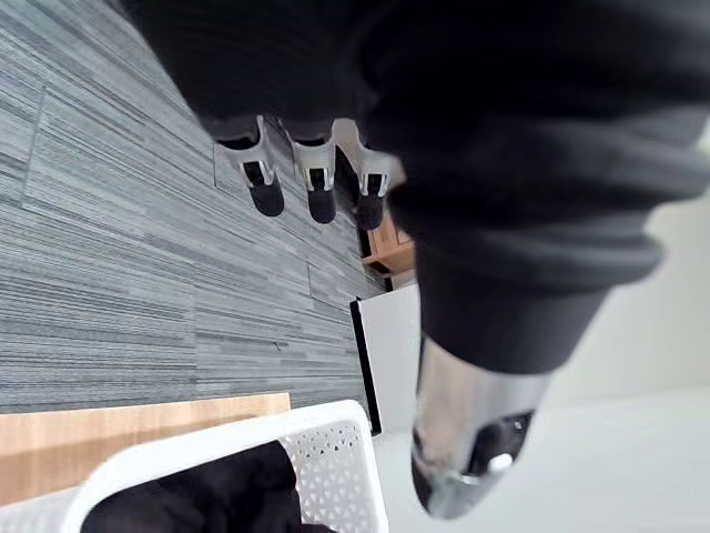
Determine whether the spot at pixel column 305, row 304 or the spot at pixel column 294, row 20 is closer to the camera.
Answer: spot at pixel column 294, row 20
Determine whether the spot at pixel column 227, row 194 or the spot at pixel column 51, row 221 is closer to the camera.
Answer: spot at pixel column 51, row 221
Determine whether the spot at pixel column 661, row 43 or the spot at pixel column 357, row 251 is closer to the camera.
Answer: spot at pixel column 661, row 43
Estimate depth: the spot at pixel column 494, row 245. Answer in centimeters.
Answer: 4.7
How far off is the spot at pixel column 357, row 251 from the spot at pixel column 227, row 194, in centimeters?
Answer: 105.7
